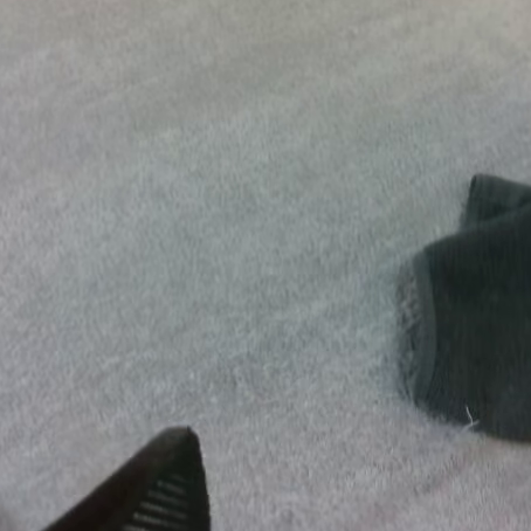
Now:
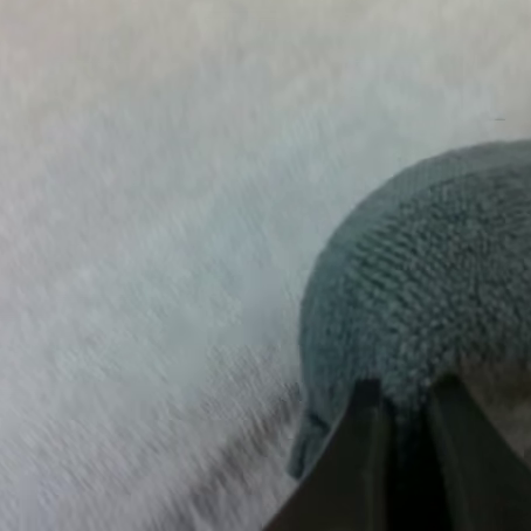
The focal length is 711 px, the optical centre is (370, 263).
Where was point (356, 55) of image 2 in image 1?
[450, 10]
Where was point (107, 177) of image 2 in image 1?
[205, 58]
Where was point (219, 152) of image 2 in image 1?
[313, 61]
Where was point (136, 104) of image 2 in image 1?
[243, 6]
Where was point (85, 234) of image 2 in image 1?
[177, 101]
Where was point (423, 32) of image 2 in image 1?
[515, 5]
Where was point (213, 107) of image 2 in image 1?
[313, 23]
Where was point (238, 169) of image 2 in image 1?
[328, 78]
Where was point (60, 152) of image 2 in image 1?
[165, 29]
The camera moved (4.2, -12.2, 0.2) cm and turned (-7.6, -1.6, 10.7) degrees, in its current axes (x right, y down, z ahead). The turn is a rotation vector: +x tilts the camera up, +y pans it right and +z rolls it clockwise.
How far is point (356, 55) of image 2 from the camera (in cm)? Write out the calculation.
Same point in image 1: (450, 10)
Lens distortion: small
Corrected for the turn = (450, 10) rotated by (7.6, 1.6, -10.7) degrees = (415, -116)
Shift in y = -116 − 55 = -171 px
Pixels from centre = -116 − 263 = -379 px
Depth = (focal length × move down − pixels from centre × move ahead) / shift = (711 × (-12.2) − (-379) × 0.2) / (-171) = (-8674.2 − (-75.8)) / (-171) = -8598.4 / (-171) = 50.3 cm
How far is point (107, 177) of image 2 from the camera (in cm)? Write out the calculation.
Same point in image 1: (205, 58)
Lens distortion: small
Corrected for the turn = (205, 58) rotated by (7.6, 1.6, -10.7) degrees = (173, -12)
Shift in y = -12 − 177 = -189 px
Pixels from centre = -12 − 263 = -275 px
Depth = (focal length × move down − pixels from centre × move ahead) / shift = (711 × (-12.2) − (-275) × 0.2) / (-189) = (-8674.2 − (-55)) / (-189) = -8619.2 / (-189) = 45.6 cm
